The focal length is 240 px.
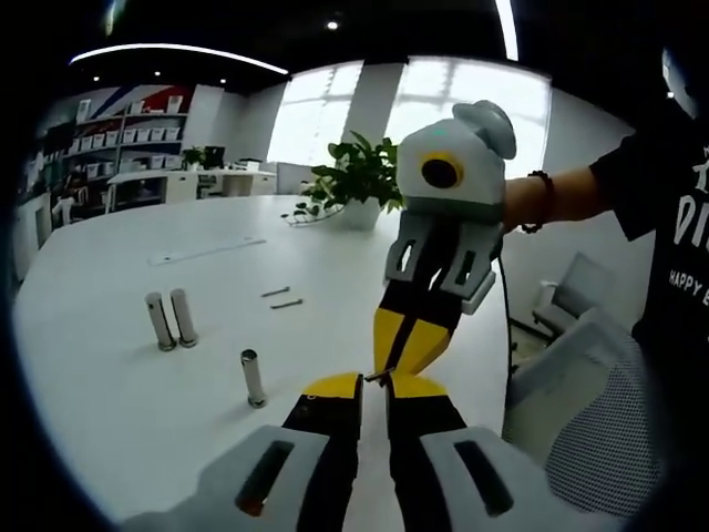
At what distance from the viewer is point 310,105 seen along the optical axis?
3232 mm

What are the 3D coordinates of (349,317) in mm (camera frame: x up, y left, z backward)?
(-71, 28, -343)

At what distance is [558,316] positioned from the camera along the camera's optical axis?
4.472 ft

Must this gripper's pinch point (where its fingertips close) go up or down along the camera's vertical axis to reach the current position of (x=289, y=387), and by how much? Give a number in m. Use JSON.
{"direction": "down", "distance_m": 0.058}

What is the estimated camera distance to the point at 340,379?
0.315ft

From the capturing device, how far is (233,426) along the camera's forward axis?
0.466 ft

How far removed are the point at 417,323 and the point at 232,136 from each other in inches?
250.45

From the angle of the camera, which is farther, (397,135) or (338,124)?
(338,124)

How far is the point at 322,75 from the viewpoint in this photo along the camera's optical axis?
3.00 m

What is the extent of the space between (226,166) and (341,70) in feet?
8.10

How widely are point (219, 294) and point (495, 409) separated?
411 mm

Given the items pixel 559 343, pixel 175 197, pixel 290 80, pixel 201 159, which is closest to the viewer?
pixel 559 343

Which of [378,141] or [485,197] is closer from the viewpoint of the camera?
[485,197]

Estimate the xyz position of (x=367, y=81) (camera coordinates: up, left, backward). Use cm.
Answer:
(263.6, 2.1, -251.8)

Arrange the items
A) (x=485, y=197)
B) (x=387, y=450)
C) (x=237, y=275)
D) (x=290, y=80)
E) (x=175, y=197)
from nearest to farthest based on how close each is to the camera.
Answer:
(x=485, y=197), (x=387, y=450), (x=237, y=275), (x=175, y=197), (x=290, y=80)

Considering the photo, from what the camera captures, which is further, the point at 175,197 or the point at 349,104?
the point at 349,104

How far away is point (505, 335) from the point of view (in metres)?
0.39

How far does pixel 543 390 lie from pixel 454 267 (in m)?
0.24

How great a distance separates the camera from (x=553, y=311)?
4.632 ft

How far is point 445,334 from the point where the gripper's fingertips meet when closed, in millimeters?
48

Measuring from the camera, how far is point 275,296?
0.34 meters

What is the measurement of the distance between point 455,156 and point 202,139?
5.90 meters

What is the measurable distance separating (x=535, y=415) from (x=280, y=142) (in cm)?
474.3

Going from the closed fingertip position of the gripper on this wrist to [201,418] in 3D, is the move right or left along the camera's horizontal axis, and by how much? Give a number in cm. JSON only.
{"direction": "left", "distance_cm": 14.9}

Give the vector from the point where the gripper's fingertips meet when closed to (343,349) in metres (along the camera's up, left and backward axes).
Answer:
(-0.040, 0.034, -0.161)

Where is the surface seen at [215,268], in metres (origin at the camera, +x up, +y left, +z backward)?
(0.002, 0.281, -0.365)

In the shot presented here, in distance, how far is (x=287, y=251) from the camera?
51.9 cm
